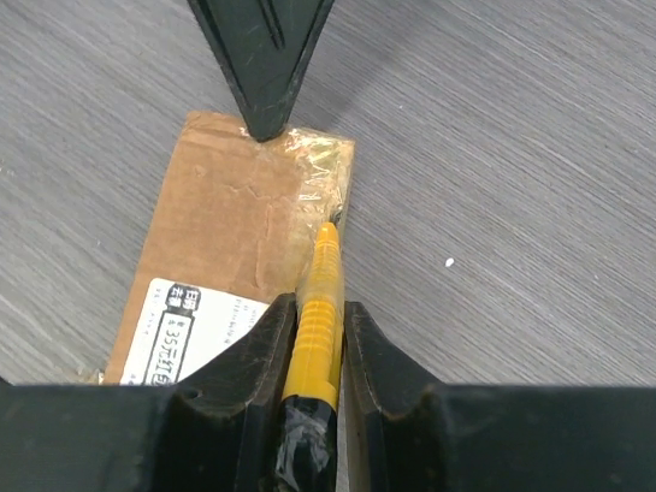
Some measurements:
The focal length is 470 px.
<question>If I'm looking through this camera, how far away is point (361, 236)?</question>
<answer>26.0 centimeters</answer>
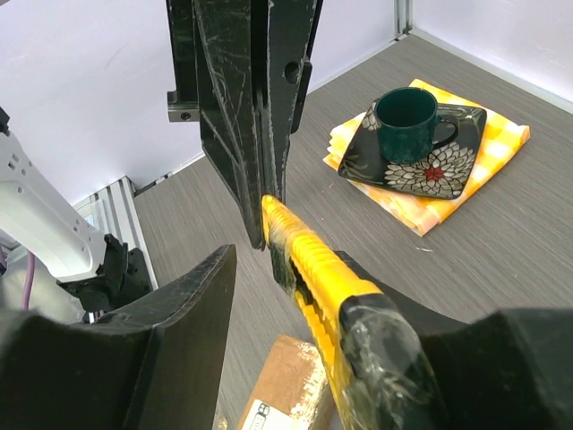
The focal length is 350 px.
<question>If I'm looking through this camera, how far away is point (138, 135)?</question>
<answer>72.2 centimeters</answer>
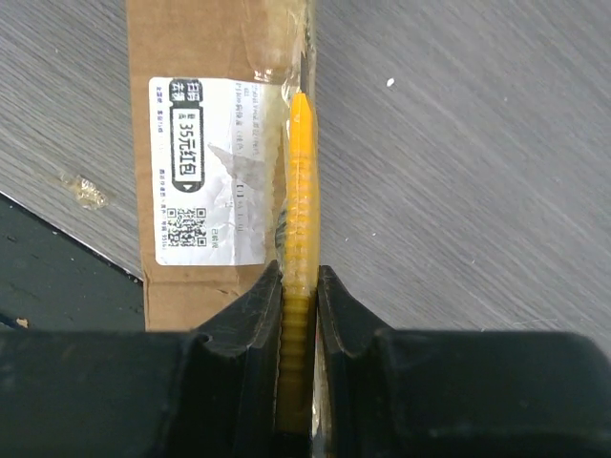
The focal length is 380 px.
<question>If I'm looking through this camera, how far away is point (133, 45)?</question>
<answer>14.1 centimeters</answer>
